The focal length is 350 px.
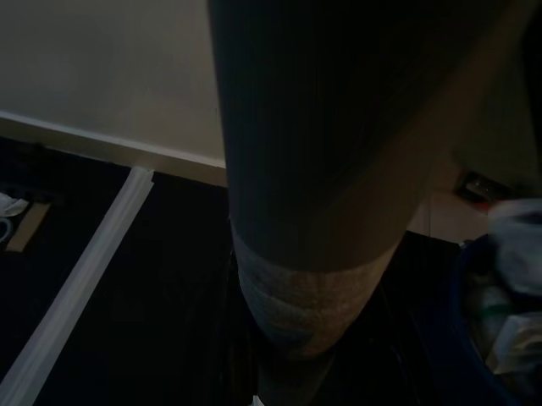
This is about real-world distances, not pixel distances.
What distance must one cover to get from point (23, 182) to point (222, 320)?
3.179 ft

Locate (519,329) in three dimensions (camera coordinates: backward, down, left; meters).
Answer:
(-0.471, 0.175, -0.338)

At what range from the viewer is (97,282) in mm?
704

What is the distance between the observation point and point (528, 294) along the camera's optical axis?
509 mm

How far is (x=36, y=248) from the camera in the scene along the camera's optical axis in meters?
0.746

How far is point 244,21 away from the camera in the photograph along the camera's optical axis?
0.126ft

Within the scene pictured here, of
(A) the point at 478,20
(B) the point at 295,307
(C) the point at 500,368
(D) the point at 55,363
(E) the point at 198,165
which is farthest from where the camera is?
(E) the point at 198,165

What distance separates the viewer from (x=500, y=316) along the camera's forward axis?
498mm

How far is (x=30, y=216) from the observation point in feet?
2.575

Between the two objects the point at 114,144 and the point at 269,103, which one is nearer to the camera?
the point at 269,103

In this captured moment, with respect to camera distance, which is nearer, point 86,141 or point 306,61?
point 306,61

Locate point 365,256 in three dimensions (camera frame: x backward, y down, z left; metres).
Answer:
(-0.056, 0.009, -0.015)

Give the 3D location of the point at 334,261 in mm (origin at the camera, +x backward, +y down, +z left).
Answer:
(-55, 10, -10)

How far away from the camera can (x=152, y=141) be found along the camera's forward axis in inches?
31.76

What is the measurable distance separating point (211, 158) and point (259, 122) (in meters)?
0.777

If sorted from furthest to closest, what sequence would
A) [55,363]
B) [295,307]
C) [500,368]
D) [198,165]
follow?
[198,165], [55,363], [500,368], [295,307]

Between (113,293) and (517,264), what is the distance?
711 millimetres

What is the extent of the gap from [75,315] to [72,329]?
1.08 inches

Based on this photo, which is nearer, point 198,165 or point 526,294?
point 526,294

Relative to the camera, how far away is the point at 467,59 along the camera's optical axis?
3.7 cm

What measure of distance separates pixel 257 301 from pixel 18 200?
0.959m

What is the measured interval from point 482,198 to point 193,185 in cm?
72.5

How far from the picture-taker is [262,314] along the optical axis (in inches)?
2.42
